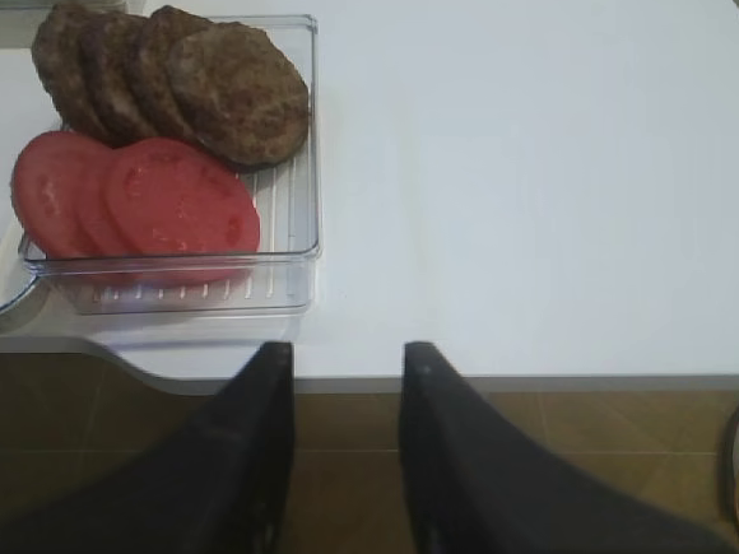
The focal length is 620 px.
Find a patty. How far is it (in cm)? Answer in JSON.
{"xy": [242, 97], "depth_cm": 35.5}
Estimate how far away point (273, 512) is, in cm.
10.1
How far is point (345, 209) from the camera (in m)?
0.357
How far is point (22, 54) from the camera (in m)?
0.440
